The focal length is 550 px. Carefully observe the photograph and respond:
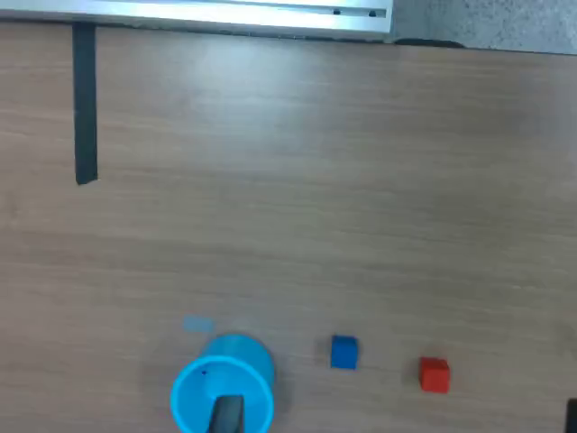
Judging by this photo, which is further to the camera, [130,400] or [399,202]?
[130,400]

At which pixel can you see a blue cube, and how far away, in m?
(343, 353), 0.557 m

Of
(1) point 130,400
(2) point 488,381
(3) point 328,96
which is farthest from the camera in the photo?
(1) point 130,400

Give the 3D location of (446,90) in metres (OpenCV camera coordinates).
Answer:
(0.150, -0.120, 0.522)

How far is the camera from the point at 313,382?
595 mm

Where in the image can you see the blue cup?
(223,389)

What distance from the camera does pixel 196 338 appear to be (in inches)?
23.51

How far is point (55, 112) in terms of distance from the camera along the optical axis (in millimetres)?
562

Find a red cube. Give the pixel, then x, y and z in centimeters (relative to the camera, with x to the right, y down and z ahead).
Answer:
(435, 373), at (14.7, 15.5, 55.2)

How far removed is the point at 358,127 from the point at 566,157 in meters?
0.196

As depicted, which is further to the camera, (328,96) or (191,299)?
(191,299)

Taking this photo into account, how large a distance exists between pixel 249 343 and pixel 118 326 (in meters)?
0.147

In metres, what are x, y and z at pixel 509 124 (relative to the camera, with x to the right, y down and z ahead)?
(0.209, -0.088, 0.523)

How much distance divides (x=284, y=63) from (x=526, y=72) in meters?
0.224

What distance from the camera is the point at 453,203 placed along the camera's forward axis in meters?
0.542

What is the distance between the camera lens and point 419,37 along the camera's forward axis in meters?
1.200

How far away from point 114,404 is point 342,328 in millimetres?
271

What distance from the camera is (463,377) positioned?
0.577m

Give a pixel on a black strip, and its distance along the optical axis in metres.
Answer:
[84, 103], 0.558 metres

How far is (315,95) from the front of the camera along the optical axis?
0.534 meters

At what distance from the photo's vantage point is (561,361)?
0.564 meters
